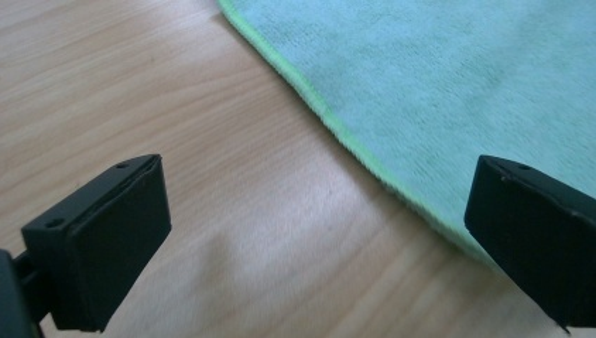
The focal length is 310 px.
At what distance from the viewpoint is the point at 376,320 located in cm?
11.2

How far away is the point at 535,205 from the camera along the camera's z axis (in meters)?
0.067

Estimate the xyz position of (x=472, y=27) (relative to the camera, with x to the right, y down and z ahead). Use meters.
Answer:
(0.102, -0.083, 0.179)

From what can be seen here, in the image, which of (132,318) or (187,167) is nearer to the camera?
(132,318)

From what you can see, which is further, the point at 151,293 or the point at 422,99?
the point at 422,99

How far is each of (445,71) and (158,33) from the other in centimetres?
16.4

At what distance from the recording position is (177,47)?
173 millimetres

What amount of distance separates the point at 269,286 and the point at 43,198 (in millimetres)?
107

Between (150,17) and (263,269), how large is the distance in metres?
0.164

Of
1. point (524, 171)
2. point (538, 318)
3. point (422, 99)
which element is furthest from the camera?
point (422, 99)

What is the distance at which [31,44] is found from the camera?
17.5cm

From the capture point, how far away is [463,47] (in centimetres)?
17.2

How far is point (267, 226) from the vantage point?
0.419 feet

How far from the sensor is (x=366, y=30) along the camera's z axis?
0.586 feet

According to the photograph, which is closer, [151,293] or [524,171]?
[524,171]

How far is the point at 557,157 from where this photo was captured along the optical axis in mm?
141

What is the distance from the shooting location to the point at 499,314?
0.112 meters

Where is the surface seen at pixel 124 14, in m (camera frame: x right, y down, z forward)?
(-0.105, -0.094, 0.186)

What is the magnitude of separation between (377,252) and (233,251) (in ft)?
0.190

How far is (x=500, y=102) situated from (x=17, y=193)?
0.232 metres

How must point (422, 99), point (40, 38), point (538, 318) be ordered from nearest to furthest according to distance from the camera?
1. point (538, 318)
2. point (422, 99)
3. point (40, 38)

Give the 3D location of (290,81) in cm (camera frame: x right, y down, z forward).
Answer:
(-0.4, -4.6, 16.1)

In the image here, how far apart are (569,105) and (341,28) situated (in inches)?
4.93
